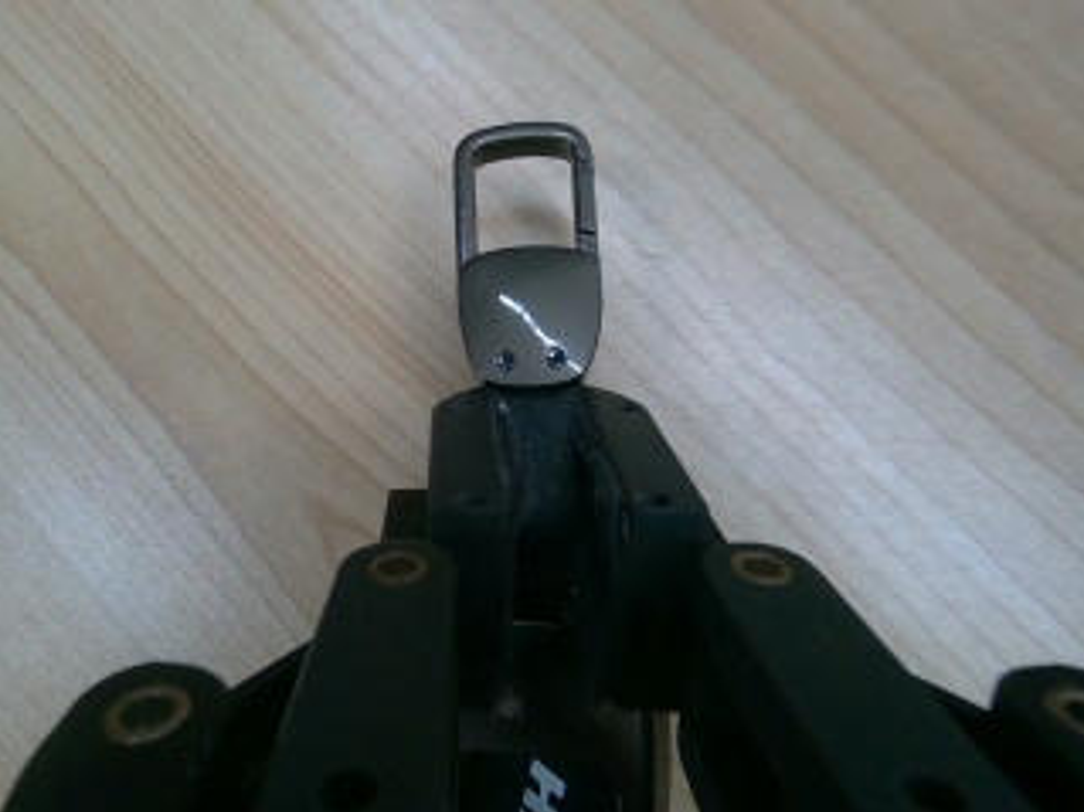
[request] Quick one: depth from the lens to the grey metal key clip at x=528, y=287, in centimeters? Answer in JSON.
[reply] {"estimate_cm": 8.7}
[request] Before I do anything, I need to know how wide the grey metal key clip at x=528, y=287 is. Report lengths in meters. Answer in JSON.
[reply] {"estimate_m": 0.016}
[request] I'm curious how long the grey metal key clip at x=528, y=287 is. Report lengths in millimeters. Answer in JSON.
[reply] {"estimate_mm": 32}
